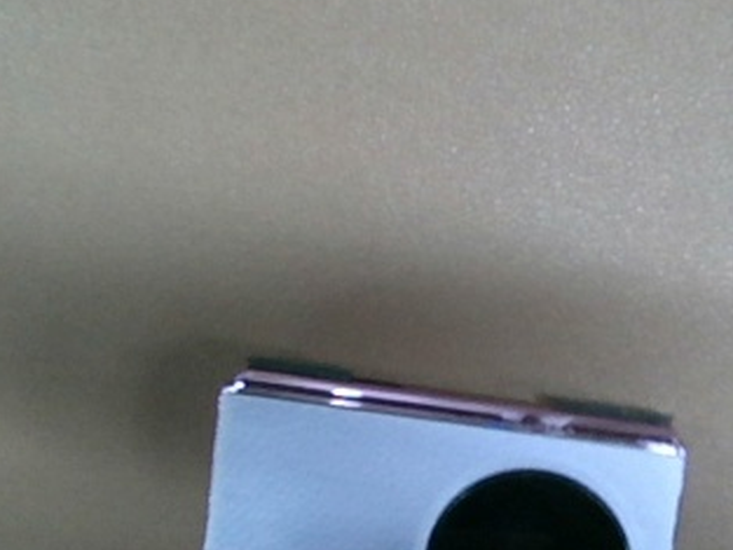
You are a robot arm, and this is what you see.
In this picture, how far from the camera is the lavender-white phone at <329, 537>? Use cm. Roughly is fine. Answer: Roughly 14 cm.
the depth at the spot at pixel <364, 307>? Use cm. Roughly is fine. Answer: Roughly 16 cm.
How far does the spot at pixel <329, 36> lie from the point of view of this shot? Use cm. Roughly is fine. Answer: Roughly 16 cm.
